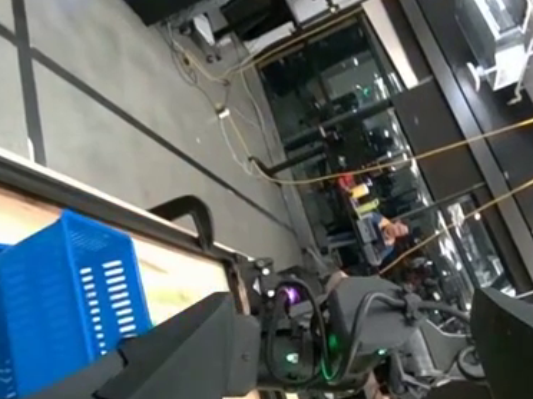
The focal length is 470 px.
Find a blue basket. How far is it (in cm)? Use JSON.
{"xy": [73, 298], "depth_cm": 31.6}
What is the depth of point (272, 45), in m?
4.791
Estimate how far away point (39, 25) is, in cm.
205.3
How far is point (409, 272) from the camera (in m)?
4.285
